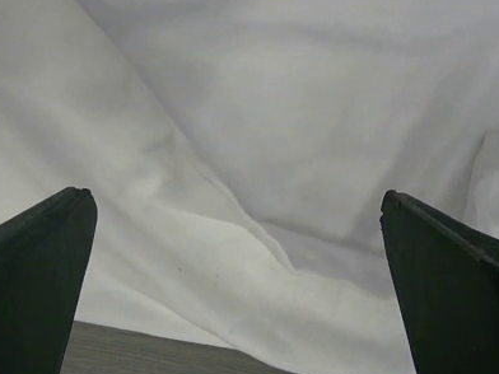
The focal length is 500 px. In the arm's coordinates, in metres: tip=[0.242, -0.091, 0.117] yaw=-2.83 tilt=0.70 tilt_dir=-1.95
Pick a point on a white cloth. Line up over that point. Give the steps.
White cloth: at (336, 6)
Spot straight below the gripper: (133, 110)
Error right in the image ≈ 0.112 m
Error up in the image ≈ 0.043 m
Image right, in the arm's axes = (cos(yaw), sin(yaw)) = (cos(-2.83), sin(-2.83)) = (-0.952, -0.307)
Image up, in the arm's axes = (-sin(yaw), cos(yaw)) = (0.307, -0.952)
Move = error right * image right + error up * image up = 0.112 * (-0.952, -0.307) + 0.043 * (0.307, -0.952) = (-0.093, -0.075) m
Target = tip + move = (0.242, -0.091) + (-0.093, -0.075) = (0.149, -0.166) m
Distance to move = sqrt((-0.093)^2 + (-0.075)^2) = 0.119 m
Lined up before moving (within 0.02 m)? 0.119 >= 0.02, so no
